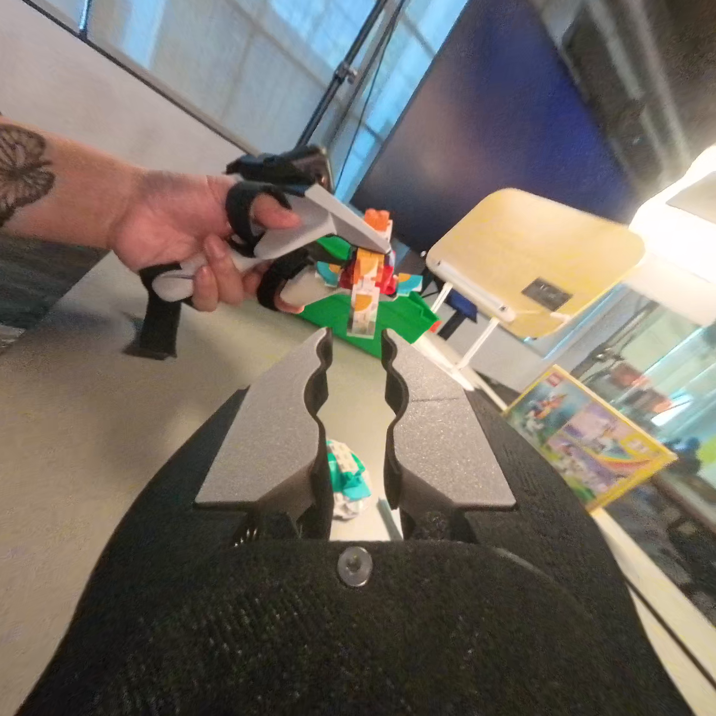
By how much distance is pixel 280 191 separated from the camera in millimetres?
187

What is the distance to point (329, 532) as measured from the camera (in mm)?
181

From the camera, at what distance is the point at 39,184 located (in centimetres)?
16.6

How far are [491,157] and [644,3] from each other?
1.690m

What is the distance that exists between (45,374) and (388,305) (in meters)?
0.337

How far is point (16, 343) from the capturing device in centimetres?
16.4

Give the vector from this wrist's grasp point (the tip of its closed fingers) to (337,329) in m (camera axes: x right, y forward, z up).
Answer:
(-0.029, 0.279, 0.028)

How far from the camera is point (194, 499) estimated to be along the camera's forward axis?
65 millimetres

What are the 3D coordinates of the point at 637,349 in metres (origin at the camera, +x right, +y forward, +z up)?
(4.344, 4.675, 0.136)

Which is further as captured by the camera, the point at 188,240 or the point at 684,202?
the point at 684,202

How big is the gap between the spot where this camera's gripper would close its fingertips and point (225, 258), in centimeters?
10.9

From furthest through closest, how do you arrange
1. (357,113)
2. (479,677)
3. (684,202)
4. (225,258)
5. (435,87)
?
(357,113), (435,87), (684,202), (225,258), (479,677)

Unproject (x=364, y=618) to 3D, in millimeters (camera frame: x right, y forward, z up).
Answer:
(1, 44, -38)

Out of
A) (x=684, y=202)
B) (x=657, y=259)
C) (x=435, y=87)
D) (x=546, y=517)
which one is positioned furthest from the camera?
(x=435, y=87)

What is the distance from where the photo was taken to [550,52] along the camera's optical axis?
122.4cm

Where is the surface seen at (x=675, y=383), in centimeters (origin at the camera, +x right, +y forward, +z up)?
(513.9, 486.2, -41.9)

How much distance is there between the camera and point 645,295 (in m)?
0.622

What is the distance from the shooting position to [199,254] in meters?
0.210

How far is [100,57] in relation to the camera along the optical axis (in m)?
1.813

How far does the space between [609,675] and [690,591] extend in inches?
123.73

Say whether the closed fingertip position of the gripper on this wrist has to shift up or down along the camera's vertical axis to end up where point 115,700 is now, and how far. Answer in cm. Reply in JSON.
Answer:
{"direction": "down", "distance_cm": 5.6}

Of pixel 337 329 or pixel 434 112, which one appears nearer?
pixel 337 329

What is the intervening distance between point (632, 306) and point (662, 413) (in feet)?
6.544

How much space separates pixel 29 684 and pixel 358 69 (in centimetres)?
312.9

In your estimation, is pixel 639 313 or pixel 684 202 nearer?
pixel 684 202

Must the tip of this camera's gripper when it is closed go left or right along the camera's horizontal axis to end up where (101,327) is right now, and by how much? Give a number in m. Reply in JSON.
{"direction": "left", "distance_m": 0.175}

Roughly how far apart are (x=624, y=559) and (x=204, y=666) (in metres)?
0.573
